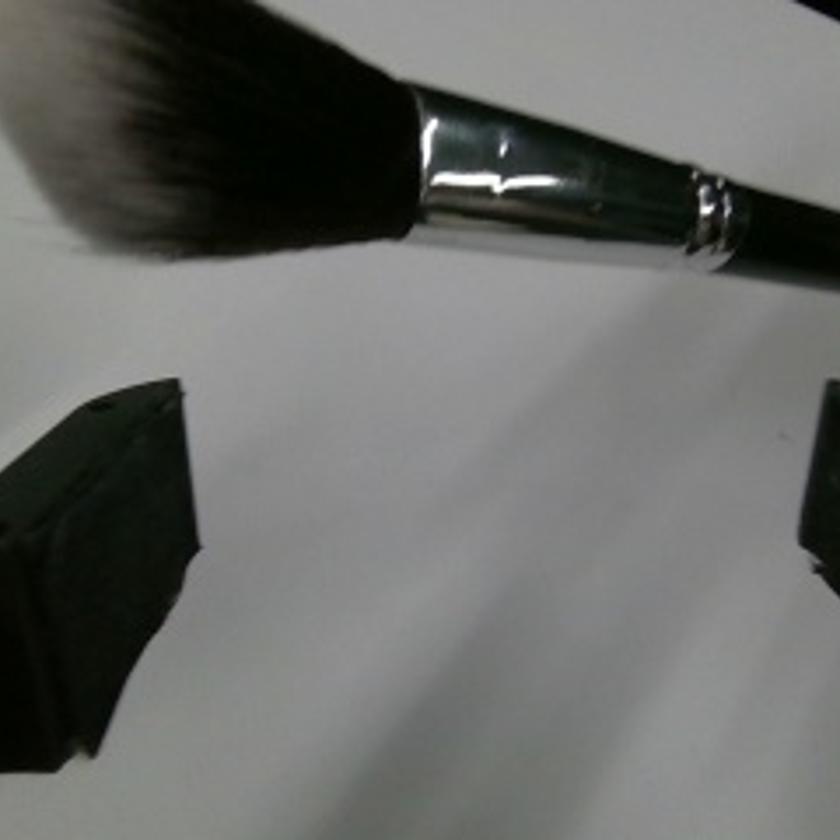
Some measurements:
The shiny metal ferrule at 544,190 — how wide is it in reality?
1.3 centimetres

